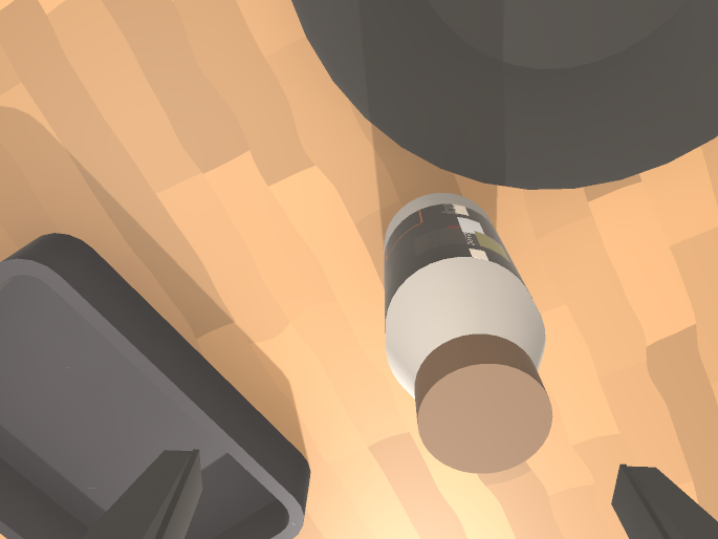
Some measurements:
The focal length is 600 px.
Of the bottle seen at (463, 336) and the tray seen at (108, 414), the one in front from the camera's view is the bottle.
From the lens, the spot at pixel (233, 321) is about 25.2 centimetres away.
The camera sees the spot at pixel (535, 254) at a depth of 23.6 centimetres.
The estimated depth of the spot at pixel (640, 401) from the camera is 26.1 centimetres.
